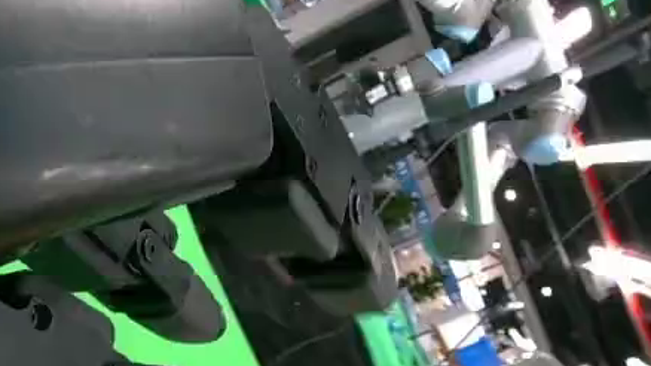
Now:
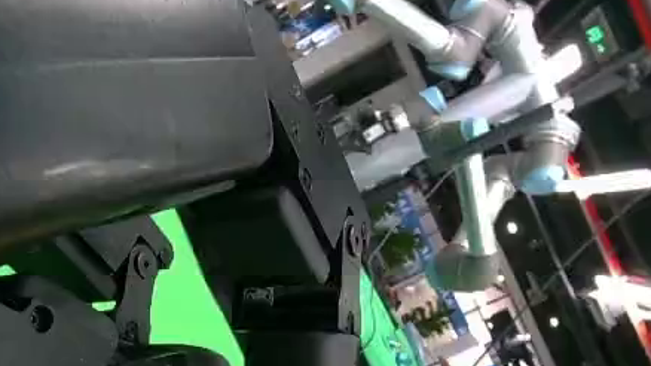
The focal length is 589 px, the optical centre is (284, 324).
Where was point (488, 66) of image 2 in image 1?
[496, 28]
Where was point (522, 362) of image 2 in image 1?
[512, 330]
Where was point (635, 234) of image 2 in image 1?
[633, 207]
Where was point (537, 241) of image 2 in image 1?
[534, 210]
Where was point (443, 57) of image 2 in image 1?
[451, 17]
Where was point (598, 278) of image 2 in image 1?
[593, 250]
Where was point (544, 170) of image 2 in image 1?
[547, 139]
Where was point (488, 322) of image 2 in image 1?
[481, 289]
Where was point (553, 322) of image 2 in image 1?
[546, 291]
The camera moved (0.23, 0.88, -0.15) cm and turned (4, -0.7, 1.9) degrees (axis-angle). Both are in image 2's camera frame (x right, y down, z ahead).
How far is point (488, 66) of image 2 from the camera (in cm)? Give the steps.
Match in image 1: (496, 28)
Lens distortion: small
Corrected for the turn = (496, 28) rotated by (-4, 0.7, -1.9) degrees = (488, 70)
Parallax in y = 70 − 66 = 4 px, too small to triangulate
Depth ≈ 189.8 cm
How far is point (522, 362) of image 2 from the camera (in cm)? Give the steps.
Match in image 1: (512, 330)
Lens distortion: small
Corrected for the turn = (512, 330) rotated by (-4, 0.7, -1.9) degrees = (522, 364)
Parallax in y = 364 − 362 = 2 px, too small to triangulate
Depth ≈ 592.8 cm
